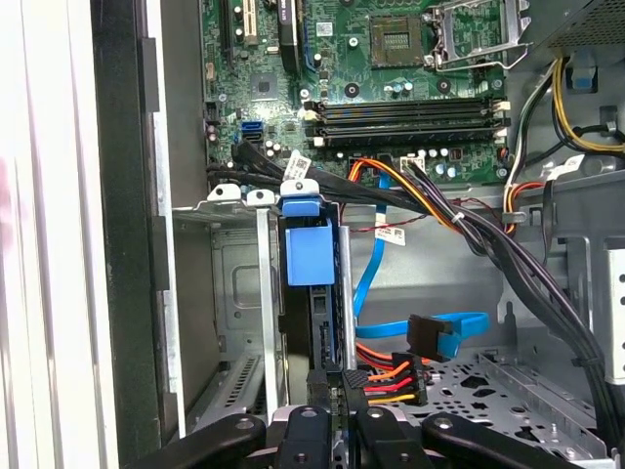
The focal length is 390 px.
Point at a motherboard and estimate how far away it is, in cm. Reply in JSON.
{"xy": [333, 80], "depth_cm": 31.6}
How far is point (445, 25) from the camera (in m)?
0.31
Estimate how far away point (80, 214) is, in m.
0.34
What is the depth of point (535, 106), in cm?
30.6
